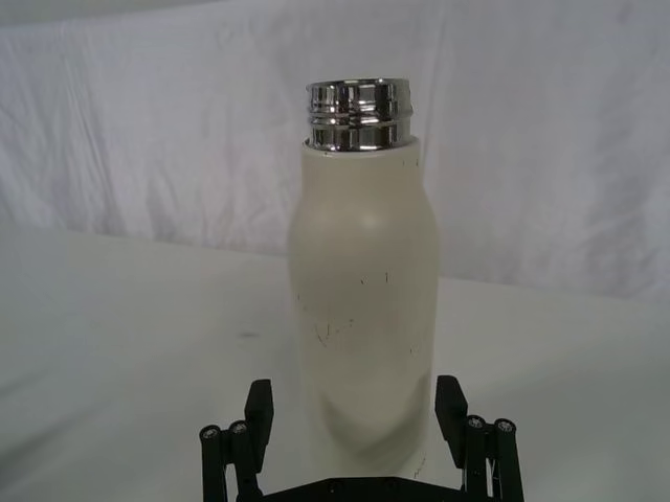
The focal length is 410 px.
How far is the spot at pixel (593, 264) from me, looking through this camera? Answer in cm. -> ~48 cm.
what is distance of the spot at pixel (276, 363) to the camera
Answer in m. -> ~0.37 m.
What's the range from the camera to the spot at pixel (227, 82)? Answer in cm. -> ~53 cm.
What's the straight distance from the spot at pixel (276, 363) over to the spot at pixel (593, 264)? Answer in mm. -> ~380 mm.
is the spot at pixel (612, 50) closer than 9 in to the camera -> No.
